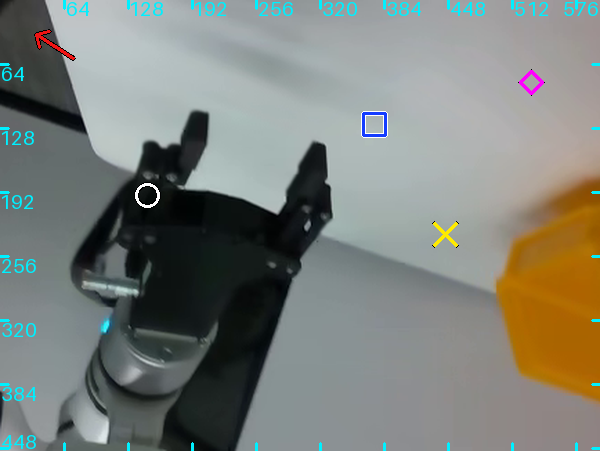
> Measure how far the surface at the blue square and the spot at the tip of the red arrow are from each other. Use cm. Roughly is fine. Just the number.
217
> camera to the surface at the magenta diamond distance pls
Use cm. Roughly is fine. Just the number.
47
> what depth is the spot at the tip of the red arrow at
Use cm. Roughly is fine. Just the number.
253
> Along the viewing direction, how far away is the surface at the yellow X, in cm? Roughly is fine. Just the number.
74
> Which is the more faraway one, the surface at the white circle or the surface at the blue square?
surface at the blue square
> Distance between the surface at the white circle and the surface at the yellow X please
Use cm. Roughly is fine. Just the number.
38
